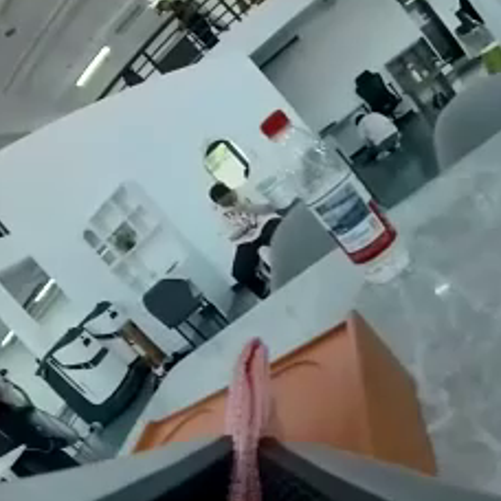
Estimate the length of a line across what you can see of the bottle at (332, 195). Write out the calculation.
Real size ≈ 5.9 cm
Opposite edges: (313, 212), (355, 176)
Size in the image = √((355 - 313)² + (212 - 176)²) = 55 px
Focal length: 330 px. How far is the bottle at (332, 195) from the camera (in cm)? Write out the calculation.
Distance = focal length × real size / size in the image = 330 × 5.9 / 55 = 35.4 cm
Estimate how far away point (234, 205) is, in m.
2.855
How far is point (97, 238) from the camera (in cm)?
375.4
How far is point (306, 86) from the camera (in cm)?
443.9
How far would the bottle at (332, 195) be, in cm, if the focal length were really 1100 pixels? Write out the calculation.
Distance = focal length × real size / size in the image = 1100 × 5.9 / 55 = 118.0 cm
